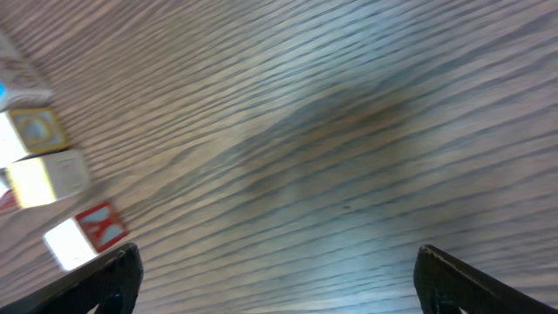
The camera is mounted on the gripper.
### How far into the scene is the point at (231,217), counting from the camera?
18.3 centimetres from the camera.

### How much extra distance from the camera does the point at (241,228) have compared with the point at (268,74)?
Something like 2.5 centimetres.

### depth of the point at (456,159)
About 14.4 centimetres from the camera.

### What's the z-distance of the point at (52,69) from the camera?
It's 19.3 centimetres away.

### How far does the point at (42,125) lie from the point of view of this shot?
Somewhere near 19.0 centimetres.

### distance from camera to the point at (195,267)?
Estimated at 19.9 centimetres.

